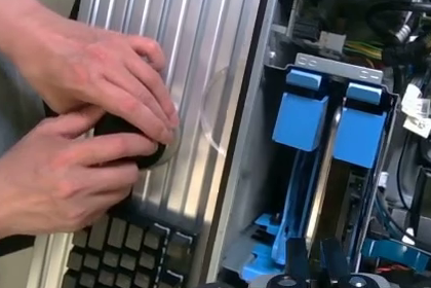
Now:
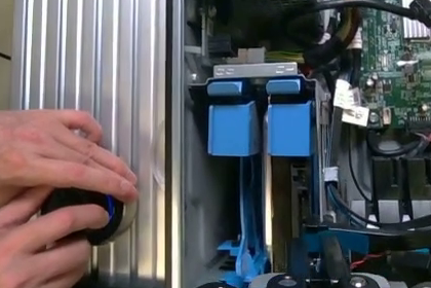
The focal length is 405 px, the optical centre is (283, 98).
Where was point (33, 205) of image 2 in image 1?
[88, 122]
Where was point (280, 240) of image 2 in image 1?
[321, 236]
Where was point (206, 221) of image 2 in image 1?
[250, 193]
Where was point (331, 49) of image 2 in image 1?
[413, 53]
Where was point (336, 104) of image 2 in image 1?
[401, 109]
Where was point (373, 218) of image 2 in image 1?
[410, 231]
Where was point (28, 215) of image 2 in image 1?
[83, 130]
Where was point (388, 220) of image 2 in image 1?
[425, 238]
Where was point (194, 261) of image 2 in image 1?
[233, 229]
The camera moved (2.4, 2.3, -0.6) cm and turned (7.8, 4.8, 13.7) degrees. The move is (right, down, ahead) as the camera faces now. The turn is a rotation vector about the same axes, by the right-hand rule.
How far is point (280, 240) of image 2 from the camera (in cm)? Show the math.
In image 1: (321, 236)
Lens distortion: small
With the camera's turn undone = (321, 236) rotated by (-7.8, -4.8, -13.7) degrees = (328, 289)
Disparity in y = 289 − 240 = 49 px
Pixels from centre = 289 − 98 = 191 px
Depth = (focal length × move down − pixels from centre × move ahead) / disparity = (405 × 2.3 − 191 × (-0.6)) / 49 = (931.5 − (-114.6)) / 49 = 1046.1 / 49 = 21.3 cm
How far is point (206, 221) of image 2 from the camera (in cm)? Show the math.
In image 1: (250, 193)
Lens distortion: small
With the camera's turn undone = (250, 193) rotated by (-7.8, -4.8, -13.7) degrees = (245, 264)
Disparity in y = 264 − 221 = 43 px
Pixels from centre = 264 − 98 = 166 px
Depth = (focal length × move down − pixels from centre × move ahead) / disparity = (405 × 2.3 − 166 × (-0.6)) / 43 = (931.5 − (-99.6)) / 43 = 1031.1 / 43 = 24.0 cm
